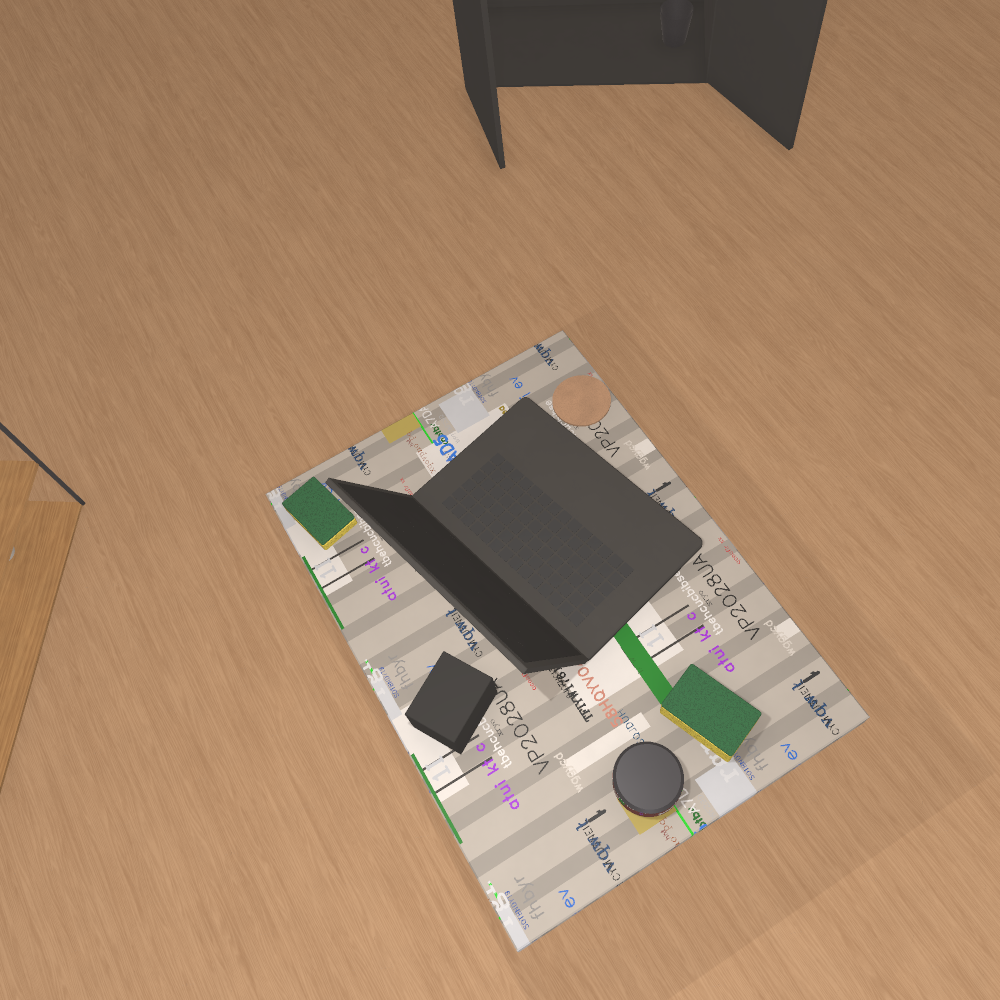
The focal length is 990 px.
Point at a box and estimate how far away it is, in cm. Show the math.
Position in the image: (452, 702)
Edge pixels: (431, 737), (472, 667)
Span in the image = √((472 - 431)² + (737 - 667)²) = 81 px
True span ≈ 9.8 cm
Depth = focal length × true span / span in the image = 990 × 9.8 / 81 = 119.8 cm
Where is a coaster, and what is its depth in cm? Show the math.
Position in the image: (581, 400)
Edge pixels: (552, 401), (610, 401)
Span in the image = 610 - 552 = 58 px
True span ≈ 8.5 cm
Depth = focal length × true span / span in the image = 990 × 8.5 / 58 = 145.1 cm
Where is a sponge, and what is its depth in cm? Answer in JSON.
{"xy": [319, 513], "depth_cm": 138.8}
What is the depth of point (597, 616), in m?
1.298
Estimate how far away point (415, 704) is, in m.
1.209
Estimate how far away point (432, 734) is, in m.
1.227
